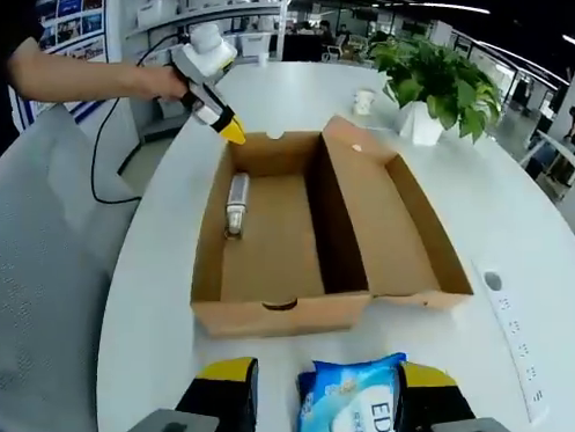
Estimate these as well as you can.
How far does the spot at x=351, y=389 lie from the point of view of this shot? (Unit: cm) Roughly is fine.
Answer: 17 centimeters
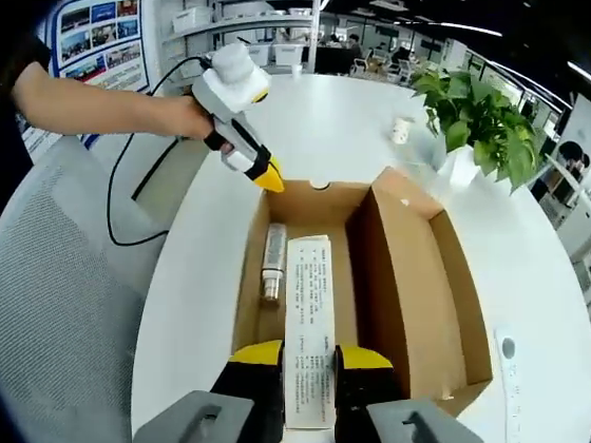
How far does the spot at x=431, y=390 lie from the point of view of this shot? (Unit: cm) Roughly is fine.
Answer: 14 centimeters
